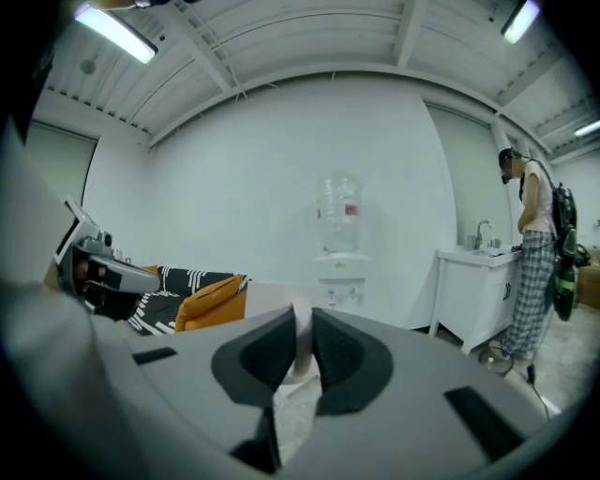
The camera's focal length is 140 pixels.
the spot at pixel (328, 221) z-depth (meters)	0.78
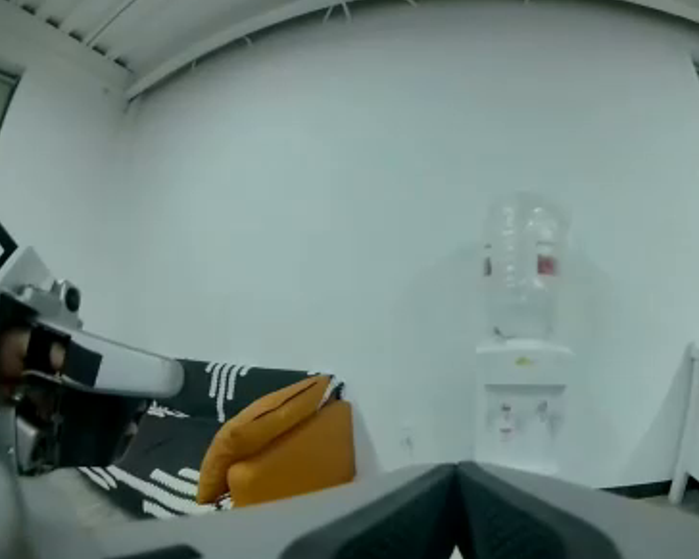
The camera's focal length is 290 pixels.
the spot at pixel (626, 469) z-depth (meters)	0.73
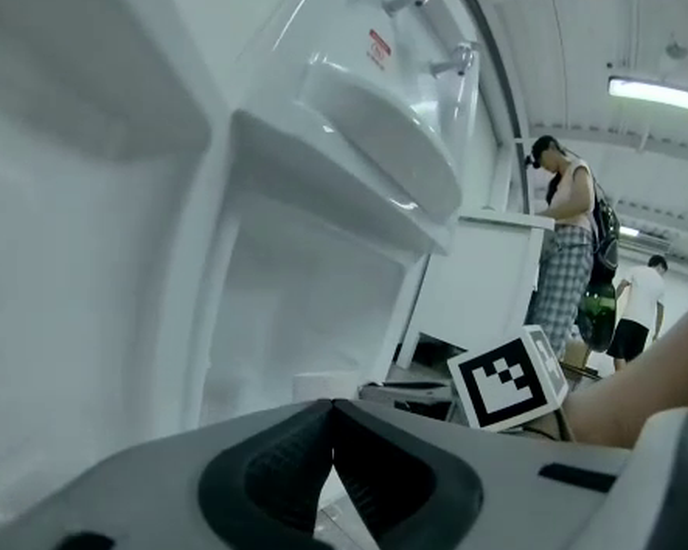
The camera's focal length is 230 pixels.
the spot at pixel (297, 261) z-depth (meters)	0.37
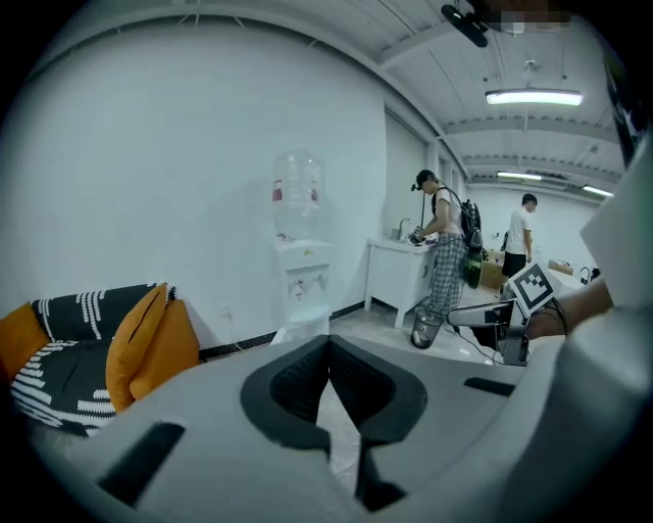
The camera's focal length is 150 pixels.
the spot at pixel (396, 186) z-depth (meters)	1.88
